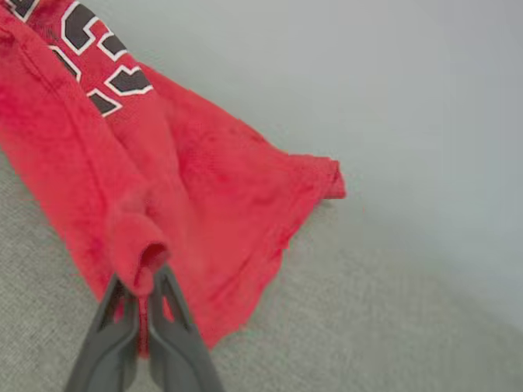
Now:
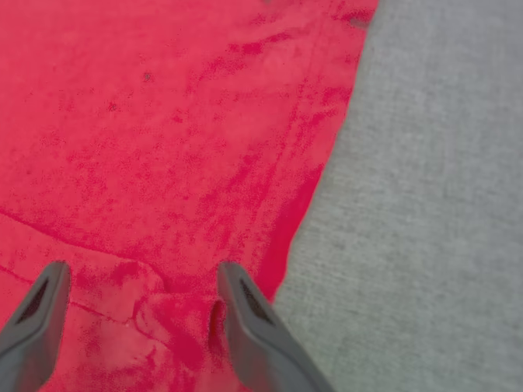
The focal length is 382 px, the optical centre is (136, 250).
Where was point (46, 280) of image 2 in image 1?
moved
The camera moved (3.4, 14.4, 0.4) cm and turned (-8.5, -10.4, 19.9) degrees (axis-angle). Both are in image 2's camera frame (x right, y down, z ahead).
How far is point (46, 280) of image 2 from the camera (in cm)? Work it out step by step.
In image 1: it moved, so can't triangulate
Estimated depth ~ 10.0 cm
